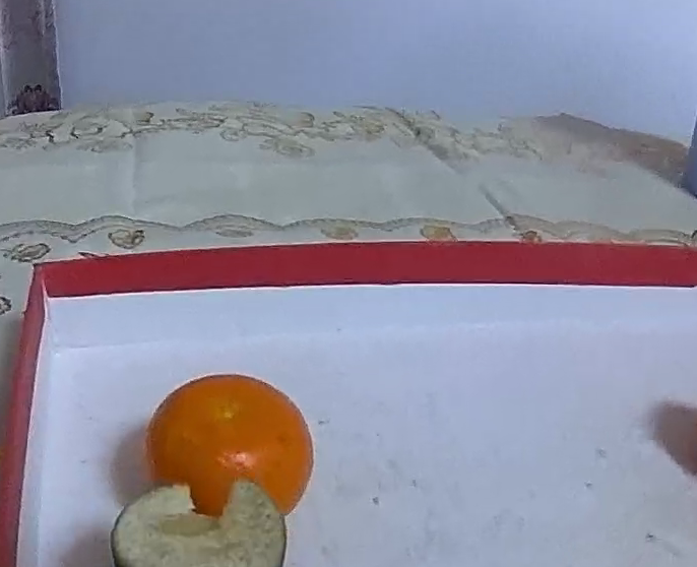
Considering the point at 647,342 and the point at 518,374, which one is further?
the point at 647,342

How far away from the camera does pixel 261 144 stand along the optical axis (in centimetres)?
48.4

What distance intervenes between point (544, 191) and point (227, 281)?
10.80 inches

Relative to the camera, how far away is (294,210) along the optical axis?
39.4 cm

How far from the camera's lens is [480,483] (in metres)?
0.22

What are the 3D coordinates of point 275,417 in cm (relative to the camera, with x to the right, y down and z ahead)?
(-1.8, 3.3, 18.7)

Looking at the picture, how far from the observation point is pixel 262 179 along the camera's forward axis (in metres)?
0.43

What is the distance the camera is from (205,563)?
0.13 m

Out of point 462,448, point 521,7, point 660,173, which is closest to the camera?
point 462,448

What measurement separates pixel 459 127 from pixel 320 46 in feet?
1.84

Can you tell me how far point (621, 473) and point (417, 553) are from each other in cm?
8.4

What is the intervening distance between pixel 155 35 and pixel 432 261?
3.193ft

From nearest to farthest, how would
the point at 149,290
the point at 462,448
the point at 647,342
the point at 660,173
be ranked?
the point at 462,448
the point at 149,290
the point at 647,342
the point at 660,173

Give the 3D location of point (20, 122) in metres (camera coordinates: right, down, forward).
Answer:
(-0.232, -0.125, 0.511)

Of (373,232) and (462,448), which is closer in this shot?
(462,448)

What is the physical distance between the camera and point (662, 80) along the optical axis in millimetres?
1042

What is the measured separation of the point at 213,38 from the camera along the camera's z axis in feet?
3.65

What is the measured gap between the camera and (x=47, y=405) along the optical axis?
22.3cm

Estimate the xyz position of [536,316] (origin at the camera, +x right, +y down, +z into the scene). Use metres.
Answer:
(0.078, 0.012, 0.305)

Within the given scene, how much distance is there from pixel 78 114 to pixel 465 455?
1.372ft

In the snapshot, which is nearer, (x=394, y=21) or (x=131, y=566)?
(x=131, y=566)

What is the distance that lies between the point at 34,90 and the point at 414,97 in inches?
24.49

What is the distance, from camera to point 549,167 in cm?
52.6
